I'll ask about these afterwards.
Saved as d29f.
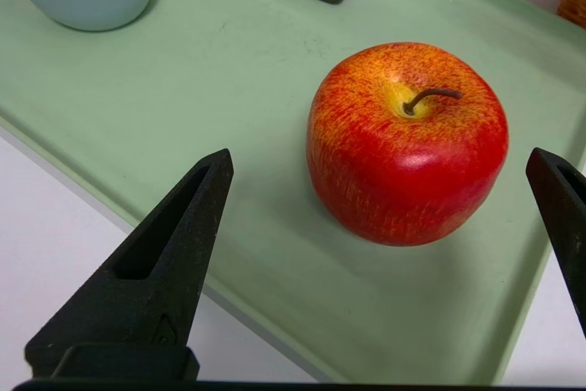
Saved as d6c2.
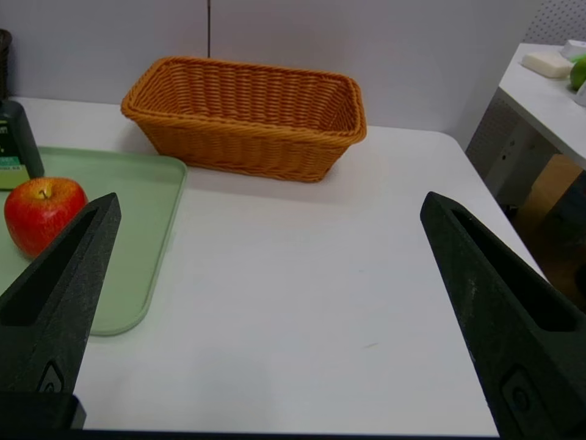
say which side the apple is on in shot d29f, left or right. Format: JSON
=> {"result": "right"}
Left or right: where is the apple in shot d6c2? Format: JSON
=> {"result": "left"}
